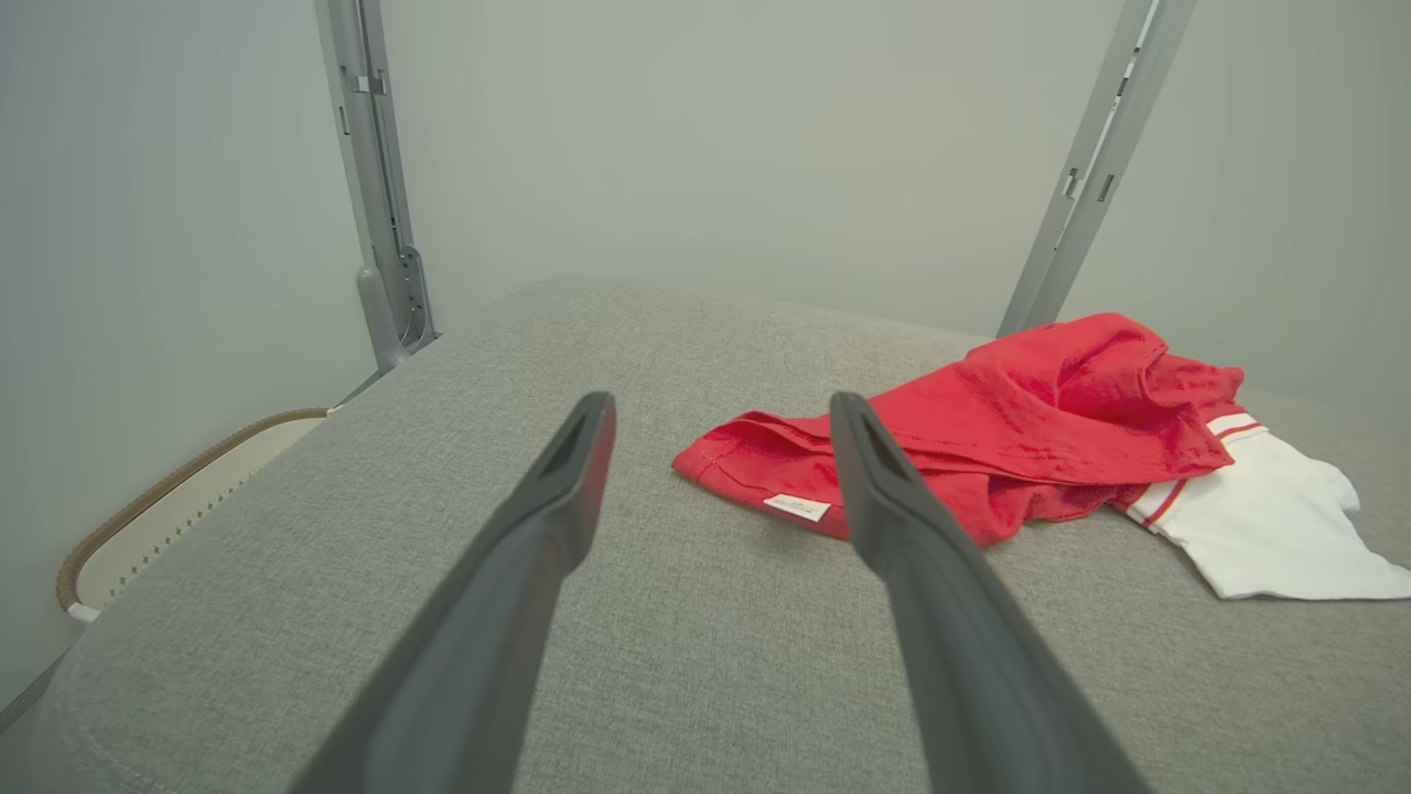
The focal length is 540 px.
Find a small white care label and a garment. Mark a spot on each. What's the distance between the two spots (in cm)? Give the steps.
Small white care label: pixel (806, 508), depth: about 25.7 cm
Garment: pixel (1041, 428), depth: about 29.6 cm
Offset across the image: about 14.3 cm
Depth offset = 29.6 - 25.7 = 3.9 cm
Total distance = sqrt(offset across the image^2 + depth offset^2) = sqrt(14.3^2 + 3.9^2) = 14.8 cm
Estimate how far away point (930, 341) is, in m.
0.480
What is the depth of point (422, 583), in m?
0.231
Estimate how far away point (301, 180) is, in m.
0.640
